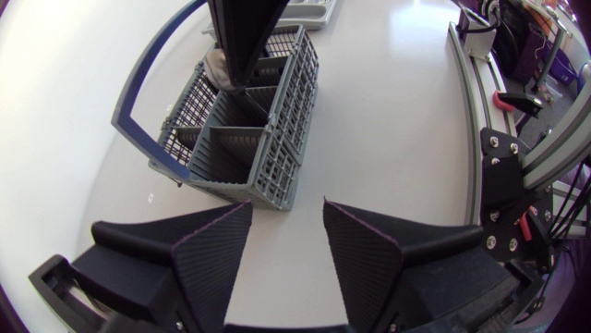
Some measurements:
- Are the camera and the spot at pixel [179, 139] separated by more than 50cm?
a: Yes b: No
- b
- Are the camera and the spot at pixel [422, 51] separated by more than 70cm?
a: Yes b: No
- b
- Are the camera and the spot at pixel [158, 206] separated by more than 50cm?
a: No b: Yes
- a
